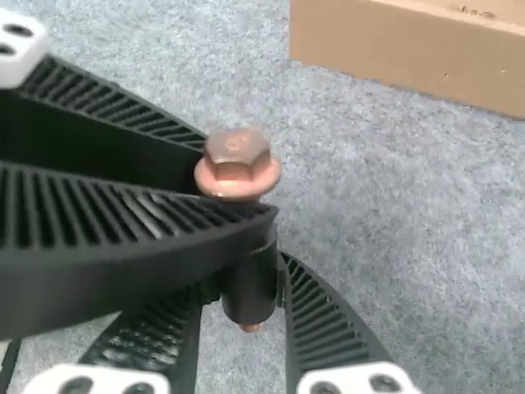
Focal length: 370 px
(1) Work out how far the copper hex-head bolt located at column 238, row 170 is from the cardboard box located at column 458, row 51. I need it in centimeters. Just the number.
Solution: 21.2
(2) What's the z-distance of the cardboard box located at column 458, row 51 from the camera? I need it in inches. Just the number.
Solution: 9.5
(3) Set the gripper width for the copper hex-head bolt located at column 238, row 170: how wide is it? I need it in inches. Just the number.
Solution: 1.0
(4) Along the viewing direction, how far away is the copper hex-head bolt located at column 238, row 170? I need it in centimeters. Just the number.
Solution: 10.3
